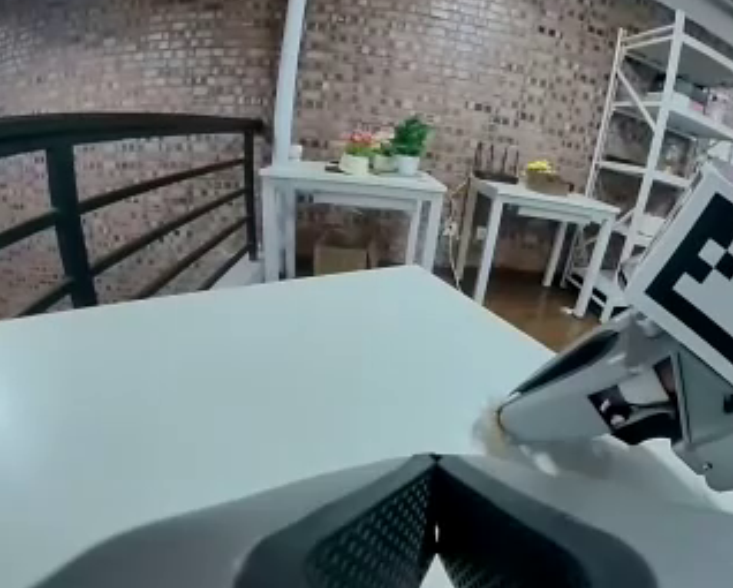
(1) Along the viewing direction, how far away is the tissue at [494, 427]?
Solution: 23 cm, roughly.
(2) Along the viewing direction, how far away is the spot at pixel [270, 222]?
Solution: 160 cm, roughly.
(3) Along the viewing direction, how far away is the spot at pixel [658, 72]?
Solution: 183 cm, roughly.
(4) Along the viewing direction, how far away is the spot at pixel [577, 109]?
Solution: 205 cm, roughly.
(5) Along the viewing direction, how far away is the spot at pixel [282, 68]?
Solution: 190 cm, roughly.
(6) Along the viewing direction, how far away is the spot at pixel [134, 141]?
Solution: 226 cm, roughly.
